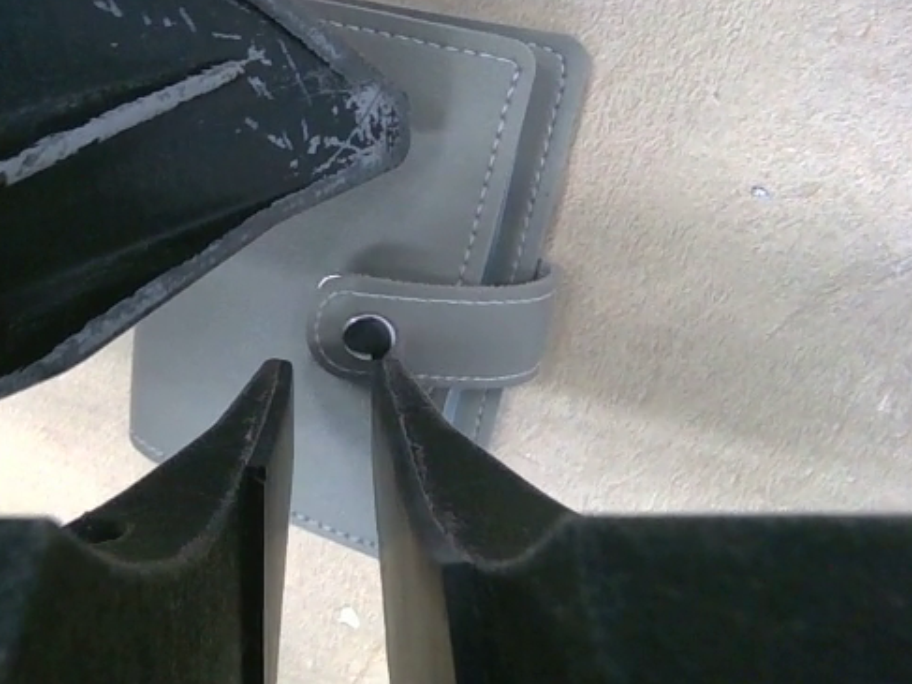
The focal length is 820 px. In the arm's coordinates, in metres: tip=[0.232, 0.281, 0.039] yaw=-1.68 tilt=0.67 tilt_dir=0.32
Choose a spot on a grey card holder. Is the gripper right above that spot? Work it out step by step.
Grey card holder: at (409, 261)
Where the gripper would land: (345, 359)
Offset right in the image: about 0.009 m
Offset up in the image: about 0.017 m
Image right, in the arm's axes = (cos(yaw), sin(yaw)) = (cos(-1.68), sin(-1.68)) = (-0.109, -0.994)
Image up, in the arm's axes = (-sin(yaw), cos(yaw)) = (0.994, -0.109)
Move = offset right * image right + offset up * image up = 0.009 * (-0.109, -0.994) + 0.017 * (0.994, -0.109) = (0.016, -0.011) m
Goal = tip + move = (0.232, 0.281) + (0.016, -0.011) = (0.248, 0.270) m
Distance to move = sqrt(0.016^2 + (-0.011)^2) = 0.019 m
Lined up (within 0.02 m)? 0.019 < 0.02, so yes
